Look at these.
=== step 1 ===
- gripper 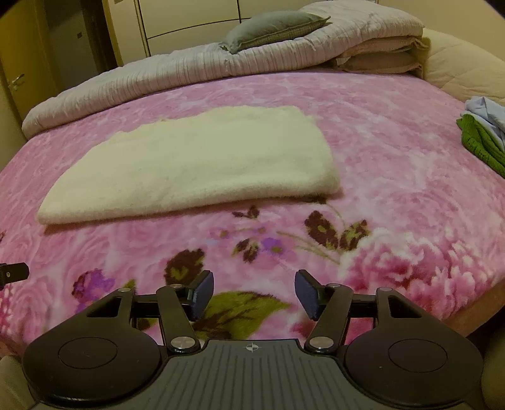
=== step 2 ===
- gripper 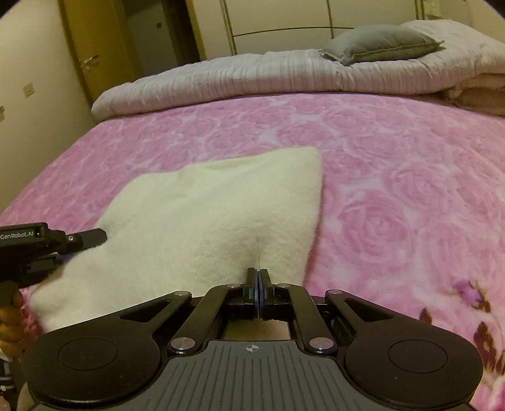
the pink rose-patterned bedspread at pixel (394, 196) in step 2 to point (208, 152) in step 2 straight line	327 millimetres.
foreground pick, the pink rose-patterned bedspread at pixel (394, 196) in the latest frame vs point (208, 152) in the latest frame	The pink rose-patterned bedspread at pixel (394, 196) in the latest frame.
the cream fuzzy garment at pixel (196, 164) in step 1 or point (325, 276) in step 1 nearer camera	Point (325, 276) in step 1.
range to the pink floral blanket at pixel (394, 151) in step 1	311 millimetres.
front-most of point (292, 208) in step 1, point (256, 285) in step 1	Point (256, 285) in step 1.
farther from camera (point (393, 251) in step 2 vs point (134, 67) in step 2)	Point (134, 67) in step 2.
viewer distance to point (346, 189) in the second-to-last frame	262 millimetres.
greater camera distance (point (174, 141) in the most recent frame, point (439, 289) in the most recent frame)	Point (174, 141) in the most recent frame.
